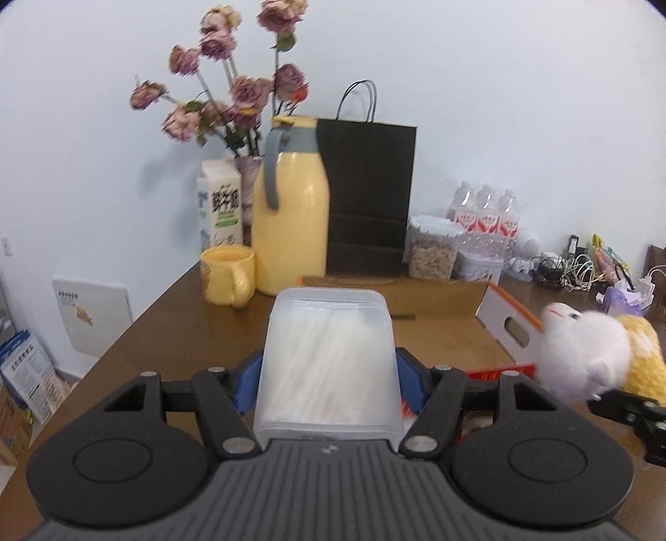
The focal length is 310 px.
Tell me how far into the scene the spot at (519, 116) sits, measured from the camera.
0.626 meters
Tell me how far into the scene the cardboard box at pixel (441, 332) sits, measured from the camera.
0.471 meters
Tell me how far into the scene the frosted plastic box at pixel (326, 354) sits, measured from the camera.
0.124 meters
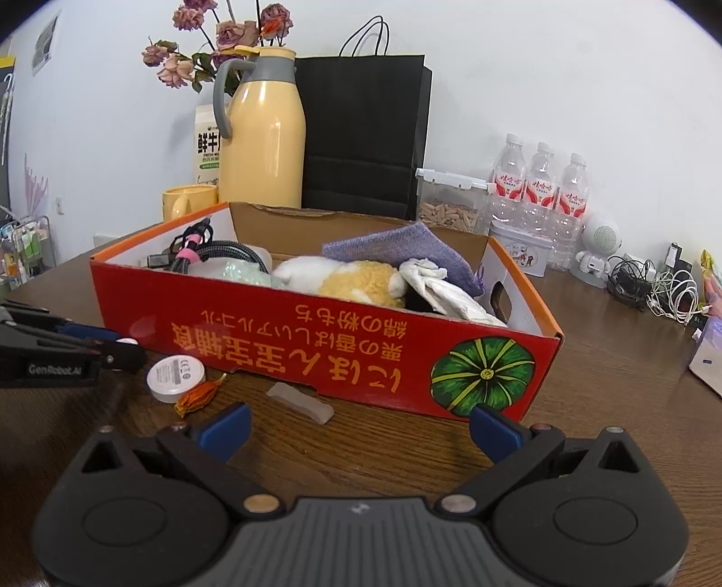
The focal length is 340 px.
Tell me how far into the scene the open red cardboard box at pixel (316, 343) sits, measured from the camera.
0.186 meters
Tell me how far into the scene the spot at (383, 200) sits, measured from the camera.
0.539 meters
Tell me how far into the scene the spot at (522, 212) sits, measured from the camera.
0.525 meters
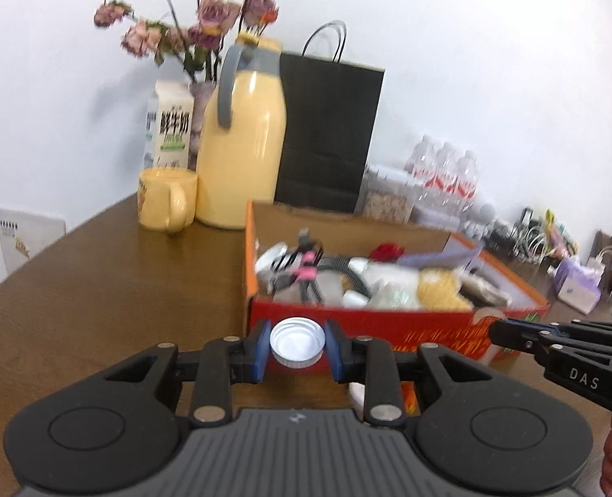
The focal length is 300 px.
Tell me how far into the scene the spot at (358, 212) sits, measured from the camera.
0.649 meters
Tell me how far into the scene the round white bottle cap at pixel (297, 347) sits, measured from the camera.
0.130 meters
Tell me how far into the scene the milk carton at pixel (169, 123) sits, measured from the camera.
0.474 meters
